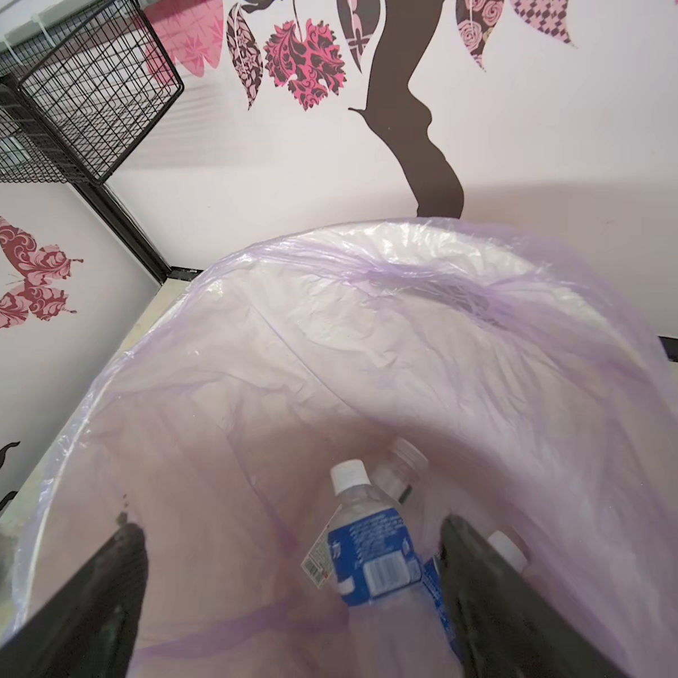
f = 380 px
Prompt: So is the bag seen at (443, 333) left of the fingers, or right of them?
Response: right

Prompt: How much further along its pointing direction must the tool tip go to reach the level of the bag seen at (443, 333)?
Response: 155 mm

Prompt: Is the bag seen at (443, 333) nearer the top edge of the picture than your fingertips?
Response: yes

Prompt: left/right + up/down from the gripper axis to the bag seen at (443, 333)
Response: 95 mm right, then 25 mm down

